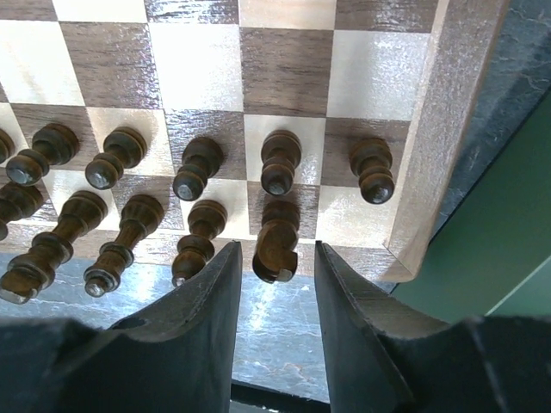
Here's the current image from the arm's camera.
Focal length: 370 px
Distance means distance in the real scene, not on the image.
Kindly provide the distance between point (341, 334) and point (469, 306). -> ~9.3 centimetres
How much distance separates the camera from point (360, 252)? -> The camera is 17.4 centimetres from point (360, 252).
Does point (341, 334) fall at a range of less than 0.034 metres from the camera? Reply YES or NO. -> NO
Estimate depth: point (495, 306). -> Roughly 13.7 centimetres.
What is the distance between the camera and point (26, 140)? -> The depth is 15.4 centimetres.
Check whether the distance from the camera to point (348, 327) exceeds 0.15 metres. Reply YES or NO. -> NO
